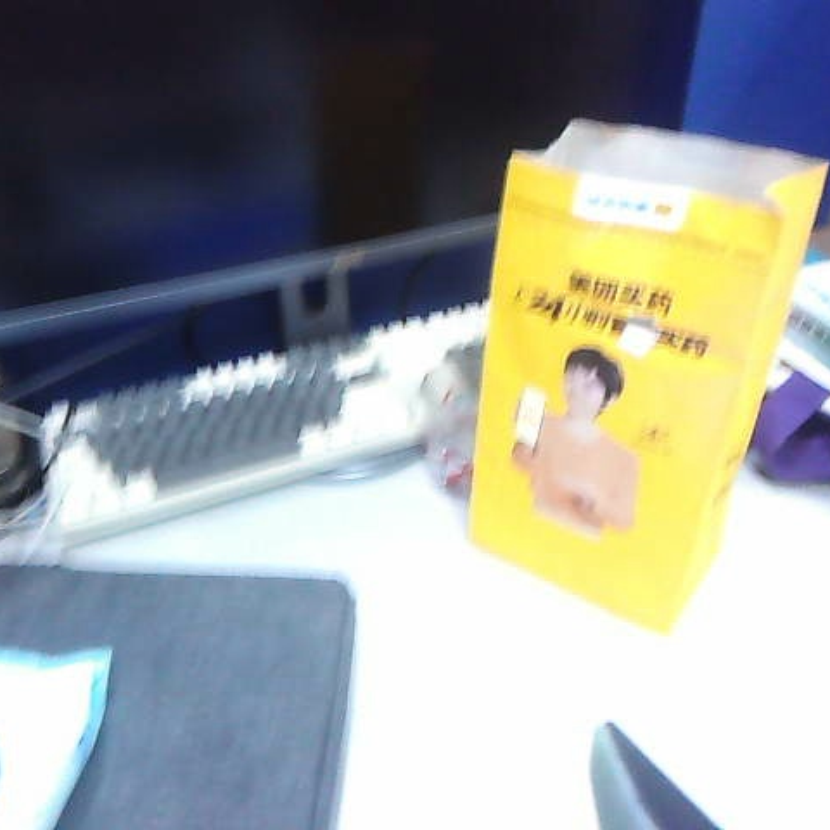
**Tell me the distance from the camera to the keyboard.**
about 639mm

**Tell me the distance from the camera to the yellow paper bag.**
about 399mm

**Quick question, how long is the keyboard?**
about 318mm

